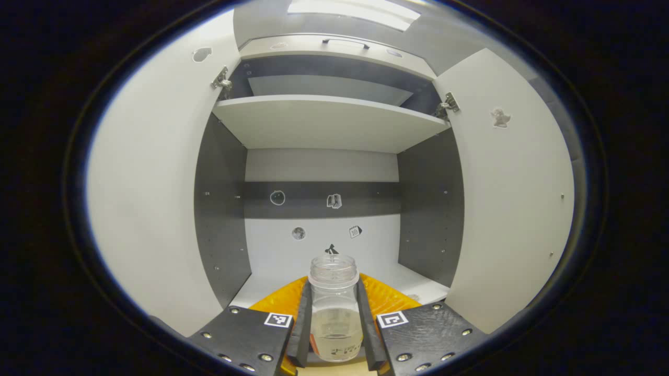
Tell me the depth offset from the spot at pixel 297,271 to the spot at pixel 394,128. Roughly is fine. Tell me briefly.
Looks like -97 mm.
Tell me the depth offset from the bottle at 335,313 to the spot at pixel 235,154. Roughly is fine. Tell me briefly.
Looks like 278 mm.
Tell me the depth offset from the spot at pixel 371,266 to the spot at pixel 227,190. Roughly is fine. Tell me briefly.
Looks like -177 mm.
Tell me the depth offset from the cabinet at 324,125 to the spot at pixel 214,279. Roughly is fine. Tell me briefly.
Looks like -147 mm.
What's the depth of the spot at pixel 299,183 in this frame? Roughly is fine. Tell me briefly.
I'd estimate 473 mm.
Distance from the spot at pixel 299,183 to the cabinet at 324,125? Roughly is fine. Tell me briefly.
205 mm or so.
